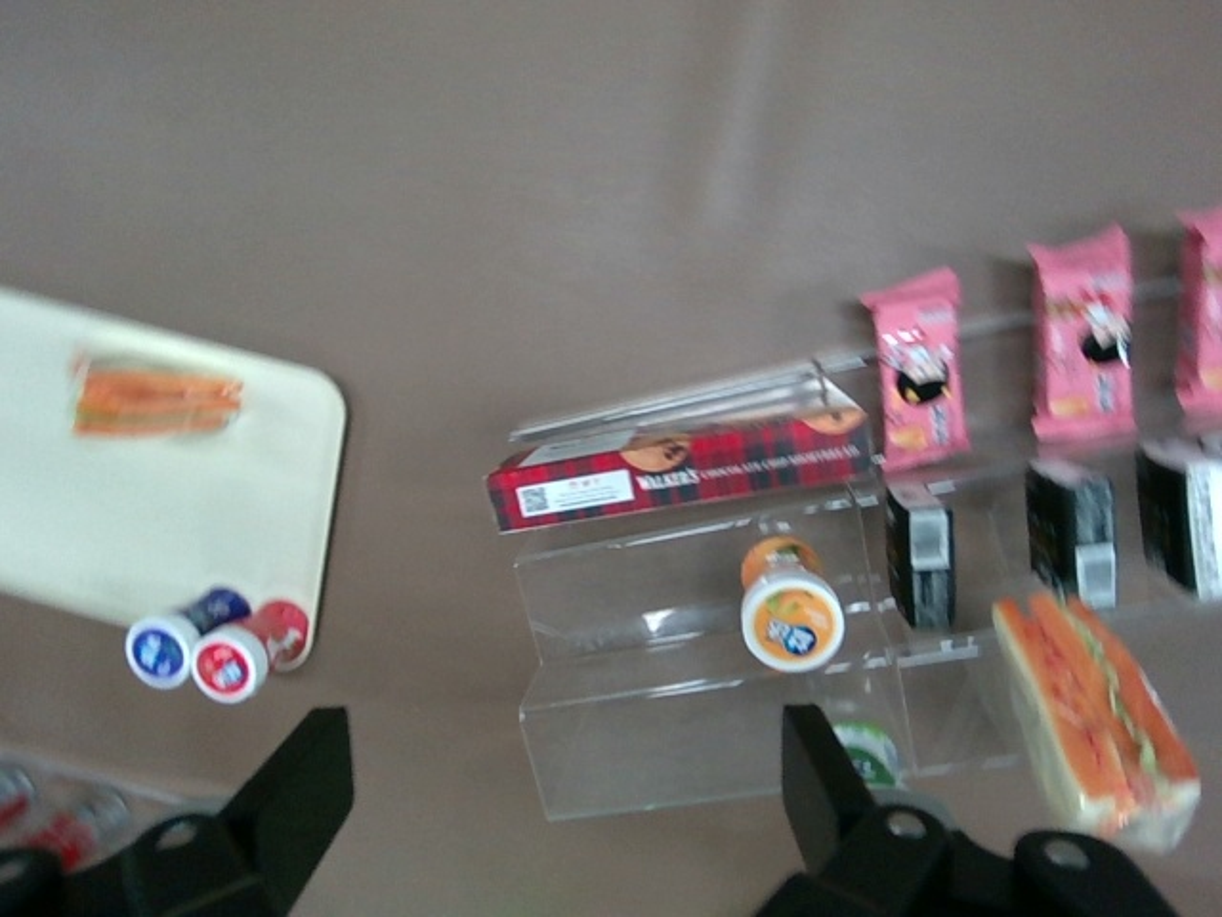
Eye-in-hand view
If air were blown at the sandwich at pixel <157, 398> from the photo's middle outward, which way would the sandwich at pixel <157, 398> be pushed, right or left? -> left
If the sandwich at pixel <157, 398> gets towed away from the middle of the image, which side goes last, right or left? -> right
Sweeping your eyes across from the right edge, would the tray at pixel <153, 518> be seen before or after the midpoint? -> after
